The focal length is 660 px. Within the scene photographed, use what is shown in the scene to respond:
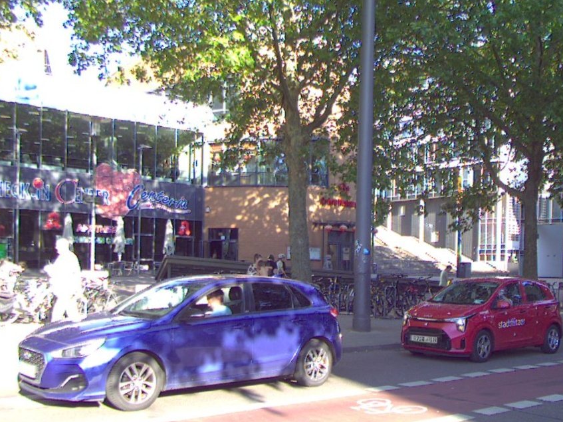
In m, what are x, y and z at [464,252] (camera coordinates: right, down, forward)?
(20.80, 4.63, 74.34)

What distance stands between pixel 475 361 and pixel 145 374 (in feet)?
20.2

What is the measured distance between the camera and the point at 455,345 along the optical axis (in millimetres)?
11116

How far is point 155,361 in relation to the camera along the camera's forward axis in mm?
7232

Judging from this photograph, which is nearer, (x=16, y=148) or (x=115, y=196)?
(x=16, y=148)

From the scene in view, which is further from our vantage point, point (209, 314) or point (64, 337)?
point (209, 314)

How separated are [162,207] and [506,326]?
117ft

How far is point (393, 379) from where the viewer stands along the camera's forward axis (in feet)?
29.8

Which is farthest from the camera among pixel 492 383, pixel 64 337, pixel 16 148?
pixel 16 148

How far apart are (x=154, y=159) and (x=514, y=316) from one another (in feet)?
118

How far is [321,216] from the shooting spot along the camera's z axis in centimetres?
4539

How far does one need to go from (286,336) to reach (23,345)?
124 inches

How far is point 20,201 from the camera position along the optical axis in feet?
130

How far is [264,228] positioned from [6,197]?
16160 millimetres

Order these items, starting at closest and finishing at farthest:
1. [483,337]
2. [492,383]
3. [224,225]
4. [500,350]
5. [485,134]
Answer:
1. [492,383]
2. [483,337]
3. [500,350]
4. [485,134]
5. [224,225]

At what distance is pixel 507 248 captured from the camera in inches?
2775

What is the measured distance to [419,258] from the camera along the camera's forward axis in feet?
212

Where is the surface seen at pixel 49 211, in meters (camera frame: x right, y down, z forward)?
(-14.06, 0.07, 40.57)

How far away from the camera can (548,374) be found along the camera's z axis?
959cm

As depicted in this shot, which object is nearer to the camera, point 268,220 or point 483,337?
point 483,337

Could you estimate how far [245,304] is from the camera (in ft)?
26.7

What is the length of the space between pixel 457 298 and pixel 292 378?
4.19m

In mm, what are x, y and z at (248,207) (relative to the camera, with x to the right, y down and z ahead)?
(-2217, -183, 45534)
